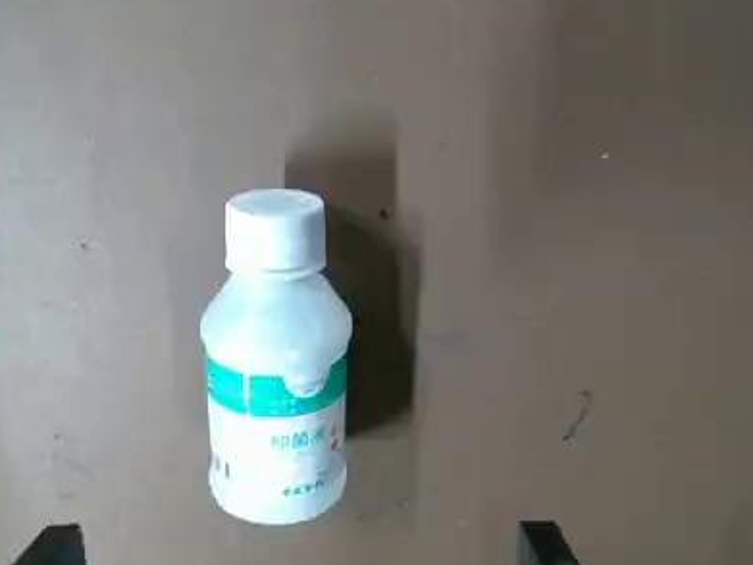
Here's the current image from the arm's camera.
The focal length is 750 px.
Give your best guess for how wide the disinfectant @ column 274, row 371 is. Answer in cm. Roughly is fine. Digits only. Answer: 4
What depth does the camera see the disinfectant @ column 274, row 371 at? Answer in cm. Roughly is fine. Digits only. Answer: 22
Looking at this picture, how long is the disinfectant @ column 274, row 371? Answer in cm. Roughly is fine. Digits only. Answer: 10
